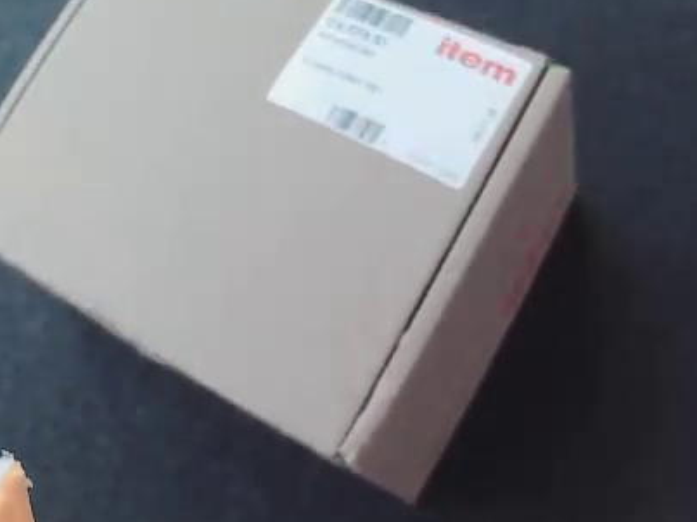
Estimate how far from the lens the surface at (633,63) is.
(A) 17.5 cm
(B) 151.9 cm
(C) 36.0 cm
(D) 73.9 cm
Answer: C
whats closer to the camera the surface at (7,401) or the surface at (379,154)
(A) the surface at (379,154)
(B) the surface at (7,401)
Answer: A
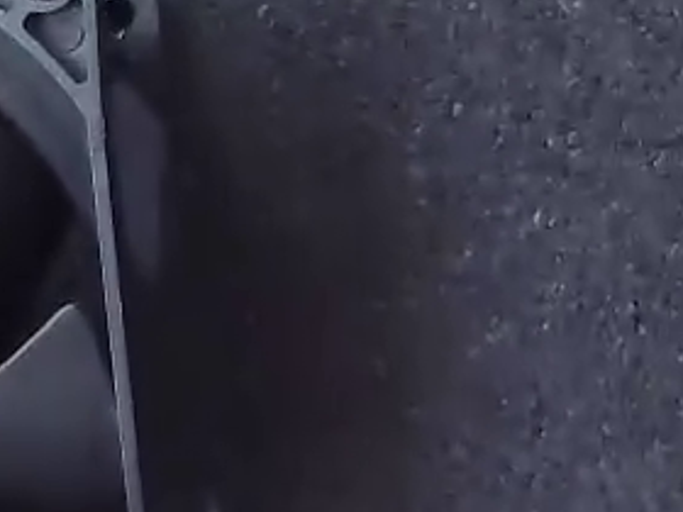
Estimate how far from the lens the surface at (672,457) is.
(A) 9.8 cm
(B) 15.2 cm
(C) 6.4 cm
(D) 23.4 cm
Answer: B
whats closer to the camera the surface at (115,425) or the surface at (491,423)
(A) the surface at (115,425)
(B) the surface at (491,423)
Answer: A
